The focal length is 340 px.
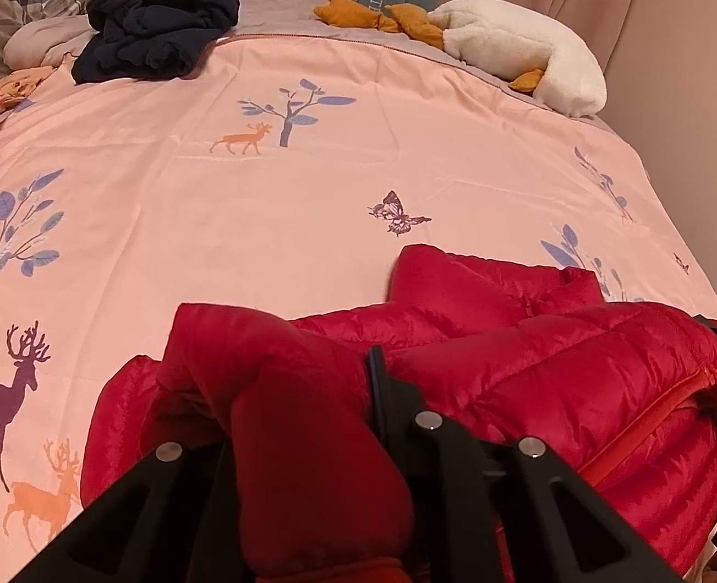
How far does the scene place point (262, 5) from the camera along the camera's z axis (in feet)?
2.264

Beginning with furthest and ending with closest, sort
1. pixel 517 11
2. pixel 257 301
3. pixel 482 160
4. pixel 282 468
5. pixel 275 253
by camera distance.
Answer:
pixel 517 11 → pixel 482 160 → pixel 275 253 → pixel 257 301 → pixel 282 468

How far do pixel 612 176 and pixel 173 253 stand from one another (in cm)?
83.9

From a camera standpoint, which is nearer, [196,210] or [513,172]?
[196,210]

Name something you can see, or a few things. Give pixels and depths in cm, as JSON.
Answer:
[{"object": "pink bedspread", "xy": [253, 200], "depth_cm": 26.8}, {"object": "dark navy garment", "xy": [159, 28], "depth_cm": 34.3}]

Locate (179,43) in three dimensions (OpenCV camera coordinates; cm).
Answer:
(-27.1, -37.4, 35.8)

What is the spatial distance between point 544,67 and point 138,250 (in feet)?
2.709

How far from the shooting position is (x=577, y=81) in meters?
0.544

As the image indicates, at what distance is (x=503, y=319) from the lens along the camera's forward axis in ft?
0.658

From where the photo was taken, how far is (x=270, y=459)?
6.5 cm

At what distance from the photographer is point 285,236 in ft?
0.826

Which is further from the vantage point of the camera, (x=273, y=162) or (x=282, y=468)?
(x=273, y=162)

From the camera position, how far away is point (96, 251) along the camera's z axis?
0.652 ft

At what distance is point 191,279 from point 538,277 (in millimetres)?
262

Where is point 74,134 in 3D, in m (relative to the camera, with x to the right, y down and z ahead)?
(-0.360, -0.193, 0.279)

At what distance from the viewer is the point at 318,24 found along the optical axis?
59.7cm

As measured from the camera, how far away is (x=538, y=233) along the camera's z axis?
0.339m

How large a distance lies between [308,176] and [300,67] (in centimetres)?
31.5
